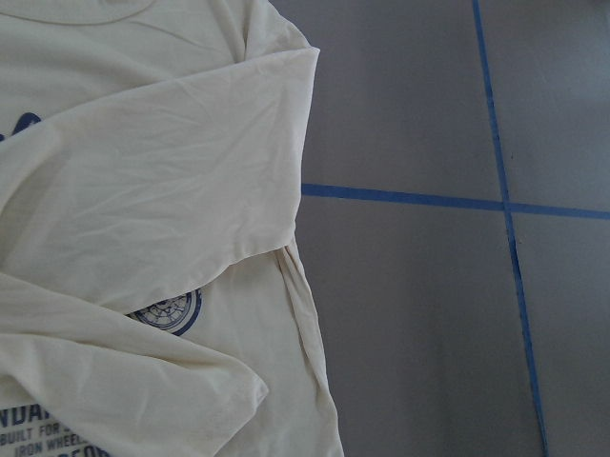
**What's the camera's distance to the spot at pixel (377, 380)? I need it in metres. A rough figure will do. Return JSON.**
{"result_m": 0.35}

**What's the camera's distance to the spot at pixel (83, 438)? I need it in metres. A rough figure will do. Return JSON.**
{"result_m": 0.24}

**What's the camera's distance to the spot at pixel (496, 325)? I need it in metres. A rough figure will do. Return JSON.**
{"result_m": 0.42}

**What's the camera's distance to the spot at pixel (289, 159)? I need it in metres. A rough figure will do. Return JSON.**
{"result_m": 0.32}

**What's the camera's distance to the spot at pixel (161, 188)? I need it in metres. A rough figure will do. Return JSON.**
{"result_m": 0.29}

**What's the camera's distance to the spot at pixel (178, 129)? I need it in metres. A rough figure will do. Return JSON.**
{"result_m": 0.31}

